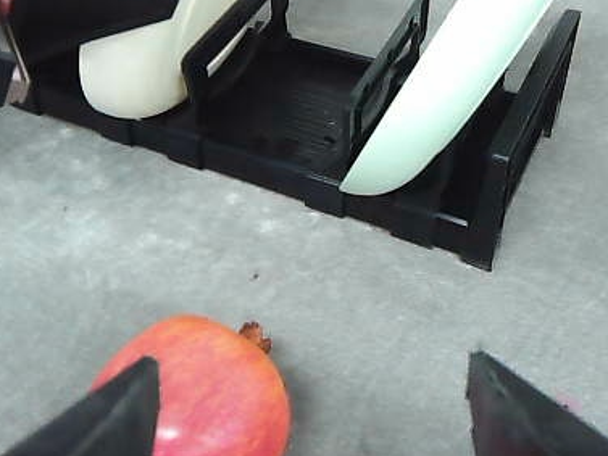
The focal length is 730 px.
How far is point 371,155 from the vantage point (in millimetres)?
285

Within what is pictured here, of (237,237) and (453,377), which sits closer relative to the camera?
(453,377)

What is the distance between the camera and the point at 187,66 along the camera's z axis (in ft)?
1.201

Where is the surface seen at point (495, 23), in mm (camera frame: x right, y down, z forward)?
(65, -70, 246)

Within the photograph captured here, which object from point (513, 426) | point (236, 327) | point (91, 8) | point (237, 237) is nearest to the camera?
point (513, 426)

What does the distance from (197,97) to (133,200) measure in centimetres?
7.2

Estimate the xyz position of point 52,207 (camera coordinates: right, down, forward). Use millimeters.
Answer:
(-142, -12, 415)

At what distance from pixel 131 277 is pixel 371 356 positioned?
13.1 centimetres

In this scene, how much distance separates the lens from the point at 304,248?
1.252 ft

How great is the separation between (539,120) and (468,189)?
6.2 cm

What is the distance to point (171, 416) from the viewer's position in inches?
9.98

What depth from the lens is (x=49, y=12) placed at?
0.300m

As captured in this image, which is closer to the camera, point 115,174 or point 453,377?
point 453,377

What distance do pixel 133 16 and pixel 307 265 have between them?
0.482ft

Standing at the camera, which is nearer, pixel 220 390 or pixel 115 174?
pixel 220 390

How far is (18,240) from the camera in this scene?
0.401m

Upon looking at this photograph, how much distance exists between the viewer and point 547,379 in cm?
32.5

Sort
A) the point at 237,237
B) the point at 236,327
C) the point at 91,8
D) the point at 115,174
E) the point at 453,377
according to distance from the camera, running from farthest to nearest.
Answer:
1. the point at 115,174
2. the point at 237,237
3. the point at 236,327
4. the point at 453,377
5. the point at 91,8

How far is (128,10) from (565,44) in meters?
0.205

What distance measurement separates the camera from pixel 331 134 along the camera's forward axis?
42.4 cm

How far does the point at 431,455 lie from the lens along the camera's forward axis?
30.8 centimetres

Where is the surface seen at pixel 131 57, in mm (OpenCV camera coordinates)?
(-79, -78, 333)

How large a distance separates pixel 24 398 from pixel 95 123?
0.578 feet
